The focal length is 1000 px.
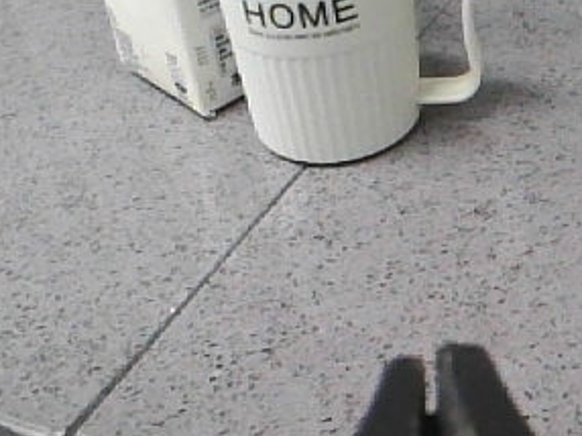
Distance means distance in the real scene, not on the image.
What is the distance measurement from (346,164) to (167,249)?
0.273 ft

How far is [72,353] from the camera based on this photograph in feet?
1.216

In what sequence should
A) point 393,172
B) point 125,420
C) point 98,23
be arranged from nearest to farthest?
point 125,420, point 393,172, point 98,23

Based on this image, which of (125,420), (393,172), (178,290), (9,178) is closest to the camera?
(125,420)

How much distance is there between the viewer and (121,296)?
1.277ft

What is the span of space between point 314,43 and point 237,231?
0.265ft

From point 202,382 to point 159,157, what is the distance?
0.465 ft

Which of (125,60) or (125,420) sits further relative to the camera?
(125,60)

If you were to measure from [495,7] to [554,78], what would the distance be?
3.21 inches

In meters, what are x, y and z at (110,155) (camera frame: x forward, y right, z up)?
(0.468, -0.081, 0.029)

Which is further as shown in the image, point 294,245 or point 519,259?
point 294,245

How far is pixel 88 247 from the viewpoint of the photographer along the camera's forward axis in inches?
16.39

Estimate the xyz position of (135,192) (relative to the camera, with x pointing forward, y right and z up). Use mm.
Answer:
(441, -66, 11)

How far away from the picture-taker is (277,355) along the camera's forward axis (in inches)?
13.77

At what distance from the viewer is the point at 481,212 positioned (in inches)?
15.27

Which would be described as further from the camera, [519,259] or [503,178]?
[503,178]

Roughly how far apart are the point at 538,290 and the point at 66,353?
0.168m

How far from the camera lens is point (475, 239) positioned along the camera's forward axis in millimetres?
377

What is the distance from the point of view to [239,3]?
391 millimetres

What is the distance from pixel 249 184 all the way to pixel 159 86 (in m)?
0.097

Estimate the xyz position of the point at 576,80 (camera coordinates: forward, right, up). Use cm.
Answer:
(44.9, 13.2, 6.3)

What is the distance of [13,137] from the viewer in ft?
1.626

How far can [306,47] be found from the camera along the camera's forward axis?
390 mm
